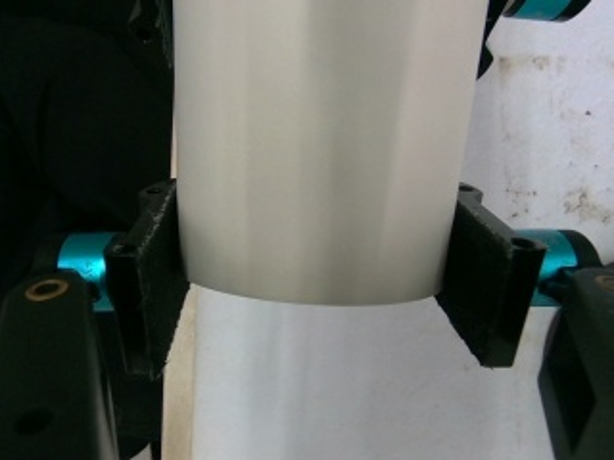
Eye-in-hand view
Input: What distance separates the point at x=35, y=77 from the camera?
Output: Maybe 30 centimeters.
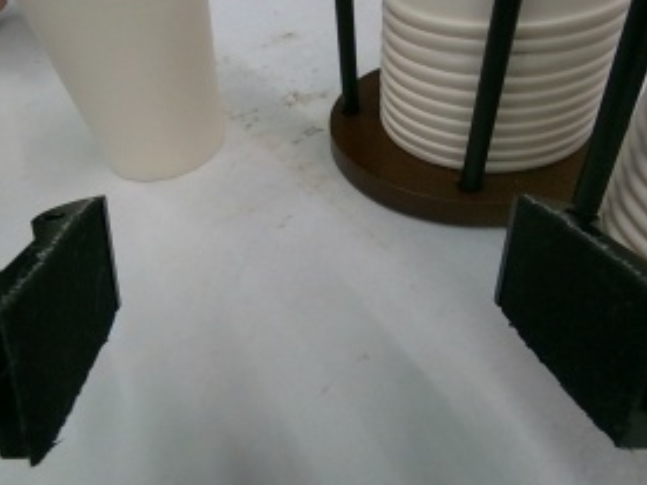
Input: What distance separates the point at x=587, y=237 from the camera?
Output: Maybe 9 centimeters.
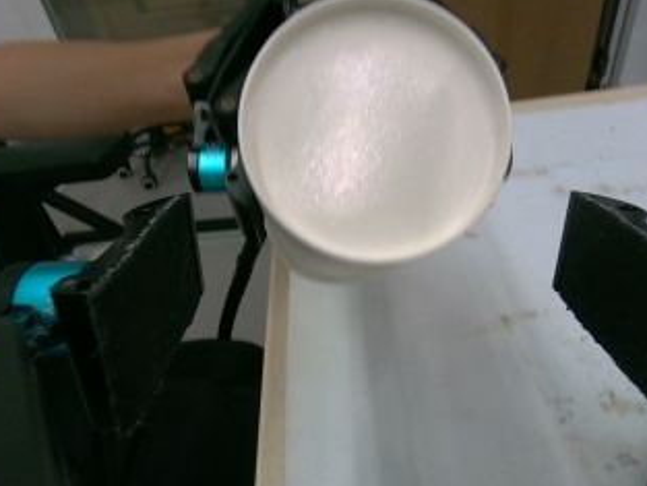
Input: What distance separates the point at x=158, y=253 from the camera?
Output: Maybe 9 centimeters.
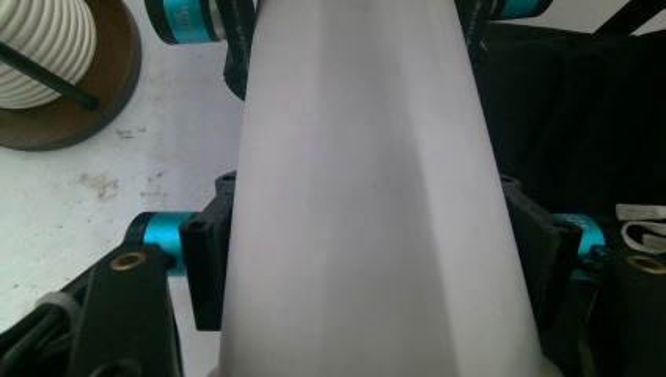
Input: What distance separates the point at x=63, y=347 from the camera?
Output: Maybe 6 centimeters.
